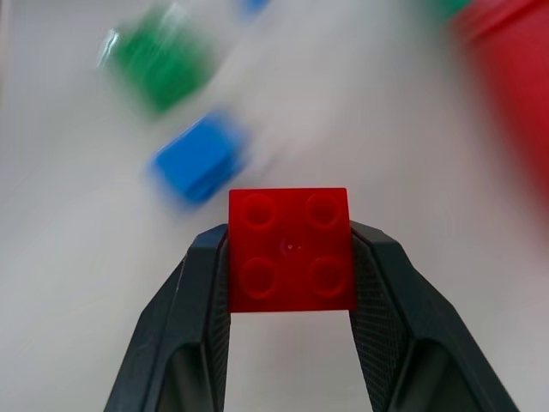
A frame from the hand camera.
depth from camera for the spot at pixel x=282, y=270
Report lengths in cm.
8.3 cm.
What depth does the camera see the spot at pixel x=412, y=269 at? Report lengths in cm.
6.8 cm.
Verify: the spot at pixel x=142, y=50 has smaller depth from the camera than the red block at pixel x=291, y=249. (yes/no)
No.
